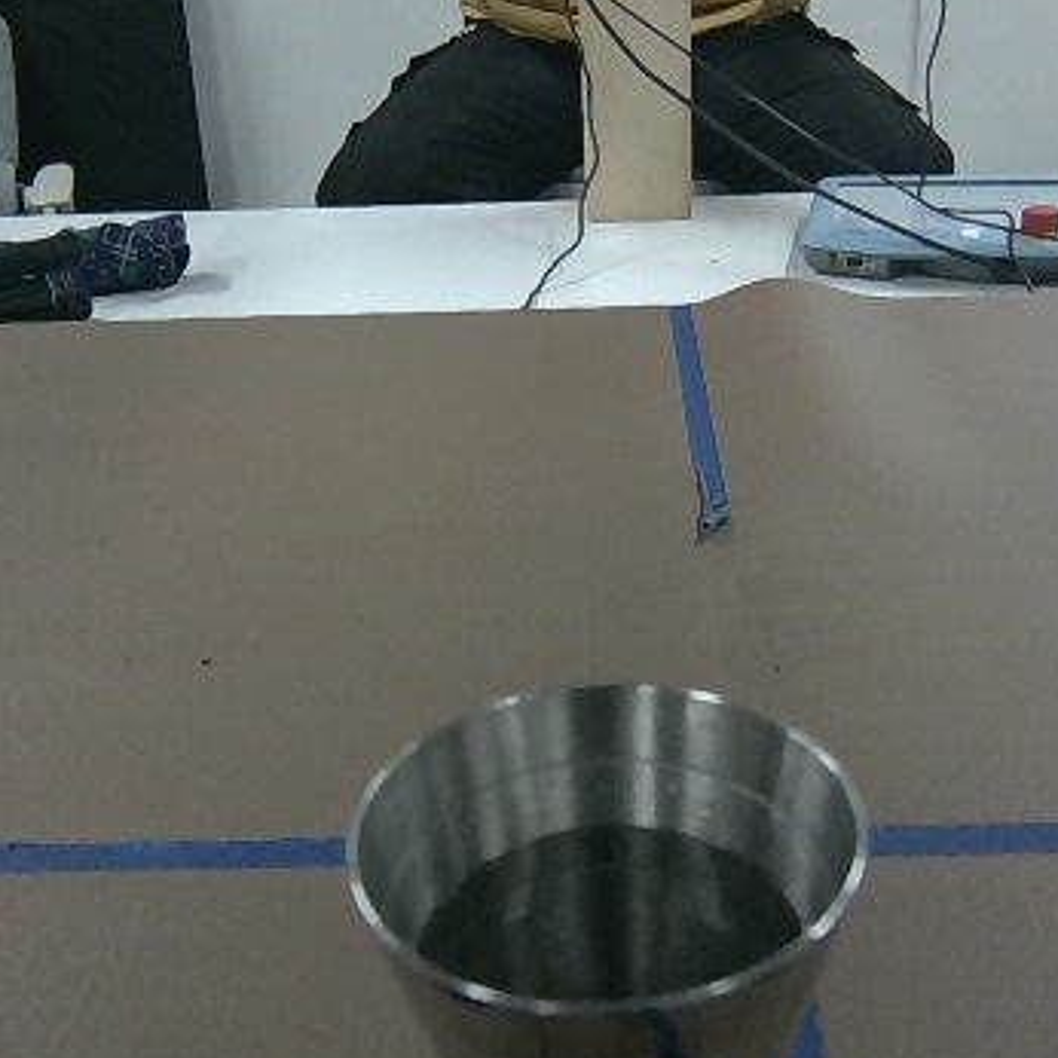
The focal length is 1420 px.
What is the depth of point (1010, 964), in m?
0.274
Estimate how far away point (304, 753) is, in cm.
34.9
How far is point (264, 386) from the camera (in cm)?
59.2
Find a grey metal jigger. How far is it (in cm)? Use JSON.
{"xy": [606, 876], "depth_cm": 15.0}
